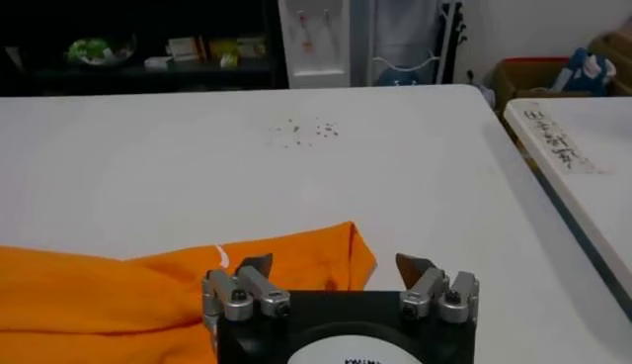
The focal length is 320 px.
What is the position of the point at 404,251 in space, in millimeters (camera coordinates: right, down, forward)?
(93, 75, 353)

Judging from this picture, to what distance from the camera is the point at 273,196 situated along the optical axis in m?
0.433

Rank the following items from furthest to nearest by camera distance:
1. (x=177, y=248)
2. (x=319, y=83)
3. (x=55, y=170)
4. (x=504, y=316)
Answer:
1. (x=319, y=83)
2. (x=55, y=170)
3. (x=177, y=248)
4. (x=504, y=316)

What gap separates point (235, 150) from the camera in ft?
1.700

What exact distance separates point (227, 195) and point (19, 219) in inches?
11.14

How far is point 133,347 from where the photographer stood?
285mm

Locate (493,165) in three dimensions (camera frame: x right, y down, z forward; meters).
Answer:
(0.241, -0.024, 0.447)

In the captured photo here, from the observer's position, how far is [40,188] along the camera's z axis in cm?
48.0

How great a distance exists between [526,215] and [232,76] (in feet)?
5.197

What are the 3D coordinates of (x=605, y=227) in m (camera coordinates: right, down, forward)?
(0.271, 0.041, 0.304)

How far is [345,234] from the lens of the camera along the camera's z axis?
36.2 cm

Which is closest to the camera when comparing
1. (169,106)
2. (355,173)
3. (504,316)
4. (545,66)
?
(504,316)

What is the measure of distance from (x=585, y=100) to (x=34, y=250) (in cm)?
77.1

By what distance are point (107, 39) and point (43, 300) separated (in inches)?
75.39

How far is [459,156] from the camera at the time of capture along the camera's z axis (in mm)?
468

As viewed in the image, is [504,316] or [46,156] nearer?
[504,316]

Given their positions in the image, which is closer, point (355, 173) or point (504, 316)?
point (504, 316)

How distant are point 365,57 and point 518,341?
172.8cm

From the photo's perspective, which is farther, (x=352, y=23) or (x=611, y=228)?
(x=352, y=23)

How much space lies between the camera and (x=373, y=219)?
15.38 inches

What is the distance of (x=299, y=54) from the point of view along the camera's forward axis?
1496 mm

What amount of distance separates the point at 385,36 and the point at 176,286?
69.42 inches

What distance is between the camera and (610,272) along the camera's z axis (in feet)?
1.041
